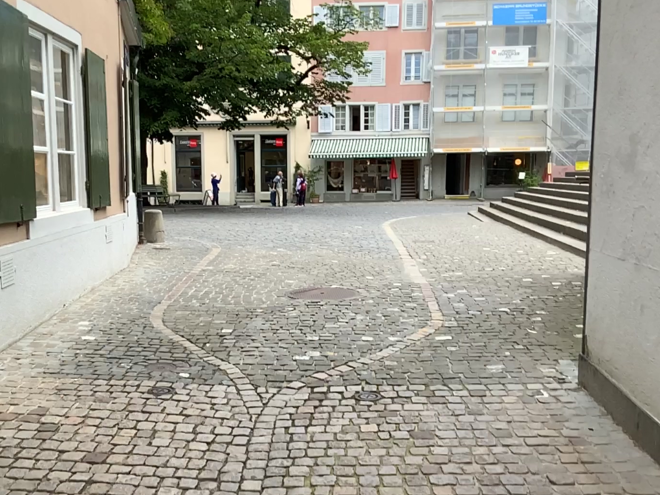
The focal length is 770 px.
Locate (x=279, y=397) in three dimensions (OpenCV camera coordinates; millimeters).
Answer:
(-290, 877, 4448)

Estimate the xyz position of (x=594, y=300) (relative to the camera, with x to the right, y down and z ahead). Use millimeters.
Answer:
(1381, 280, 4132)

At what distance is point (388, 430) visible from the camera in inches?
154

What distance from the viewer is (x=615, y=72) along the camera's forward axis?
3.95 meters

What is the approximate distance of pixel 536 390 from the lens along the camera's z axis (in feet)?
14.9

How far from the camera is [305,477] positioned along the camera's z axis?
3.36 metres

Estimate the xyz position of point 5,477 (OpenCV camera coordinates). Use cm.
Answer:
(-140, 99, 320)

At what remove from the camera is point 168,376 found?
4.75m

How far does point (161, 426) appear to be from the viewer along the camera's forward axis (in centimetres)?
391

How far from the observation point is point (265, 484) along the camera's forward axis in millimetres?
3280

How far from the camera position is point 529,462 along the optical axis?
3480 mm

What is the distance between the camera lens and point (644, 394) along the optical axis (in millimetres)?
3574
